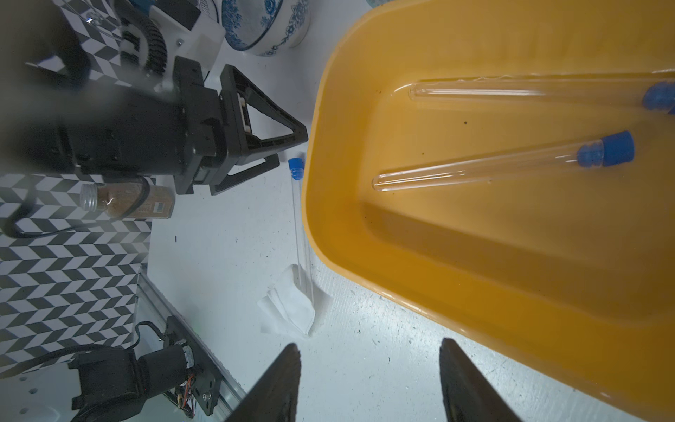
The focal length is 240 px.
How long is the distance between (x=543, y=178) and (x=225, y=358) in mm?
434

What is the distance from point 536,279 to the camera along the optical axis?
0.498 feet

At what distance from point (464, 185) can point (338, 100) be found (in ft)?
0.376

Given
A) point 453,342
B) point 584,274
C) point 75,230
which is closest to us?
point 453,342

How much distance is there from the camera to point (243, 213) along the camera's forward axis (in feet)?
1.100

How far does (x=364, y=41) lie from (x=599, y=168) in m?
0.162

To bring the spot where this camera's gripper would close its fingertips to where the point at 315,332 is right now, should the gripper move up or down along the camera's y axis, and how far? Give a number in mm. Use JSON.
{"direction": "down", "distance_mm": 64}

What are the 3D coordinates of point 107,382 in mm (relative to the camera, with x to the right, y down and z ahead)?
(-346, 212, 330)

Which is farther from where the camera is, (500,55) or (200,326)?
(200,326)

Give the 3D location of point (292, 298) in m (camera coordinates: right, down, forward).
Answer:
(-0.070, 0.086, 0.275)

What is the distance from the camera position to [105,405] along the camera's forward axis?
0.324 m

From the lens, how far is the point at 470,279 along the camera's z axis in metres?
0.171

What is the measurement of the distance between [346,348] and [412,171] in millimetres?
172

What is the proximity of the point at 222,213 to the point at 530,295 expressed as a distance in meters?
0.387

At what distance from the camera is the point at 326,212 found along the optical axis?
0.204 meters

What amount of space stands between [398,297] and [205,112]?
18.4 cm

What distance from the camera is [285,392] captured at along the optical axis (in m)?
0.086

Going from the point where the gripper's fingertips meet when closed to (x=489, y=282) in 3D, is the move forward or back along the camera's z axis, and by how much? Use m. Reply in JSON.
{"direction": "forward", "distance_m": 0.070}

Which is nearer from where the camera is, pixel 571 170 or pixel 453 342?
pixel 453 342

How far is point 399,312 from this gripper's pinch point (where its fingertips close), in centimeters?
12.1

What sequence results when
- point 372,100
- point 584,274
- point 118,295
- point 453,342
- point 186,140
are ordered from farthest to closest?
1. point 118,295
2. point 372,100
3. point 186,140
4. point 584,274
5. point 453,342

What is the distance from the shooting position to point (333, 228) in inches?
8.09

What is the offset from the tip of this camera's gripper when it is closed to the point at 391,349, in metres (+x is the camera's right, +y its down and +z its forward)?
(0.033, 0.057, 0.114)

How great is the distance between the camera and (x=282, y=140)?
222mm

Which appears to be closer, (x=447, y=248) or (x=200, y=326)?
(x=447, y=248)

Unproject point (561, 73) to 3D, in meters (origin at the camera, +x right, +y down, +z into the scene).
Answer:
(0.124, -0.082, 0.141)

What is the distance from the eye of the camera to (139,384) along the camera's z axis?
360 millimetres
